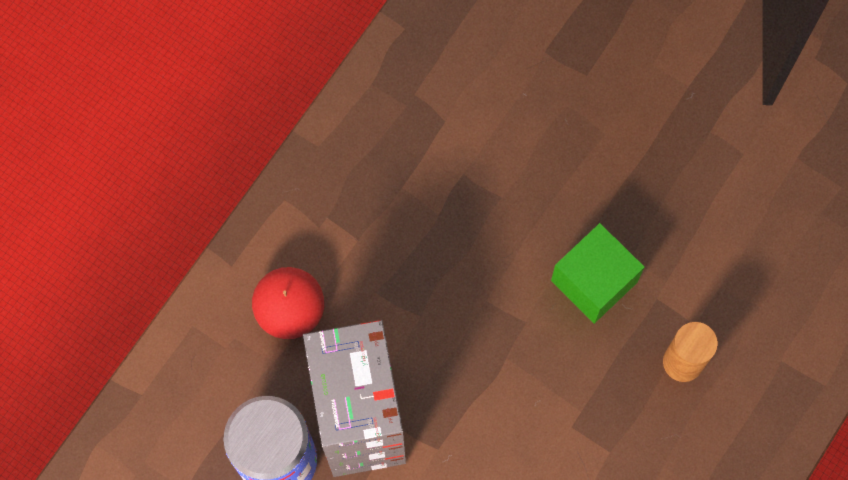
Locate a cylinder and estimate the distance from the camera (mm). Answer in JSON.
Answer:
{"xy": [690, 351], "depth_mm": 1438}

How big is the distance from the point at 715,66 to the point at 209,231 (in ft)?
3.637

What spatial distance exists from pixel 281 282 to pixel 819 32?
539 millimetres

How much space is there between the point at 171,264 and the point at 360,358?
1206 mm

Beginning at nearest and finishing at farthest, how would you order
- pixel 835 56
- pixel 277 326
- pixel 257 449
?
1. pixel 257 449
2. pixel 277 326
3. pixel 835 56

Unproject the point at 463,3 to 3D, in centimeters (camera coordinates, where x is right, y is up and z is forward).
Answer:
(3.6, 21.5, 160.4)

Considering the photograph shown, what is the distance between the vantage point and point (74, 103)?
258.1 cm

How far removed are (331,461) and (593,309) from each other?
260mm

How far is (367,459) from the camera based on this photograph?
1.430 meters

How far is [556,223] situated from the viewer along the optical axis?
60.91 inches

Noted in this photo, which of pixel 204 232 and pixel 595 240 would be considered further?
pixel 204 232

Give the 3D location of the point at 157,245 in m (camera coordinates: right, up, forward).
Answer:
(-0.381, -0.008, 2.522)

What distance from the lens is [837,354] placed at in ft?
4.968

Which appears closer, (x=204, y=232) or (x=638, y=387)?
(x=638, y=387)

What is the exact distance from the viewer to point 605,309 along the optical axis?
4.930ft

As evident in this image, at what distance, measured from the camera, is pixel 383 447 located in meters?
1.387

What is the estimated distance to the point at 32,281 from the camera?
250.8 centimetres

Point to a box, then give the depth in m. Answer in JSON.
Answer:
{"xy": [355, 398], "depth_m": 1.341}

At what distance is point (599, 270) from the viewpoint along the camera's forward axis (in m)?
1.481
